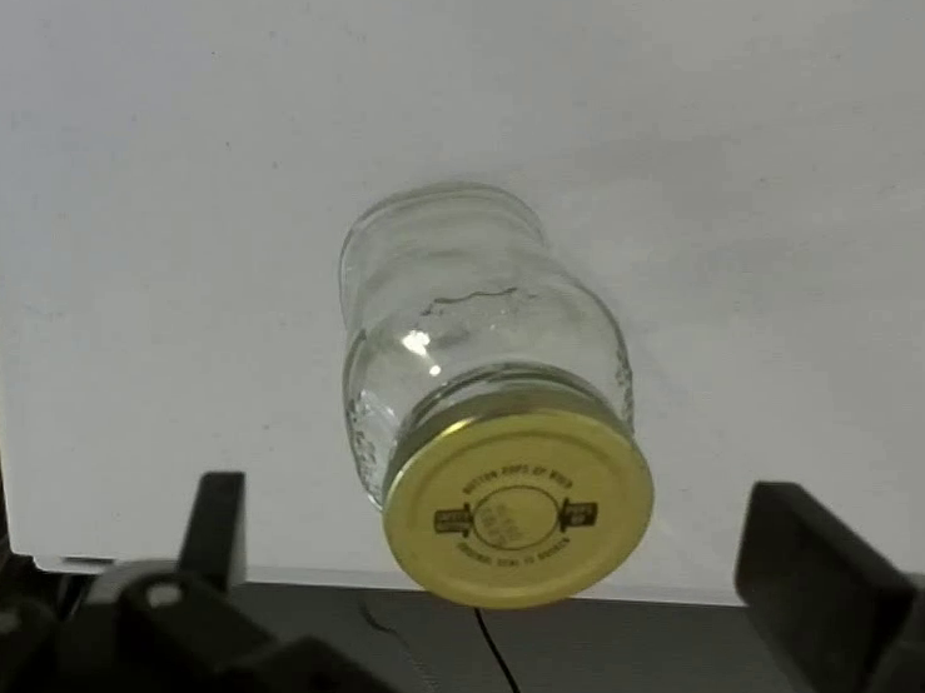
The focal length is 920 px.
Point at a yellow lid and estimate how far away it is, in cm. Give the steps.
Pixel: (517, 509)
Opposite edges: (386, 498), (652, 498)
Size in pixels = 652 - 386 = 266 px
True size ~ 6.5 cm
Depth = focal length * true size / size in pixels = 920 * 6.5 / 266 = 22.5 cm
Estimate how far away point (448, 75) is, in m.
0.346
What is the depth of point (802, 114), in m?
0.352
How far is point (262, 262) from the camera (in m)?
0.378
